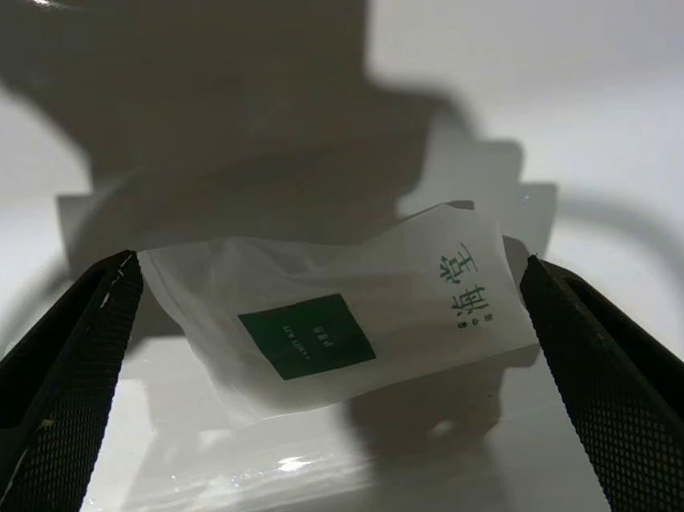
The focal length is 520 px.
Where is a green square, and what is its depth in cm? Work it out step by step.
Position in the image: (308, 335)
Edges: (259, 348), (358, 325)
Size in the image = √((358 − 259)² + (348 − 325)²) = 102 px
Physical size ≈ 2.6 cm
Depth = focal length × physical size ÷ size in the image = 520 × 2.6 ÷ 102 = 13.3 cm
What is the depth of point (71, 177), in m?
0.13
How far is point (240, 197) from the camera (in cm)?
13.4
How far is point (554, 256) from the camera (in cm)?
14.8
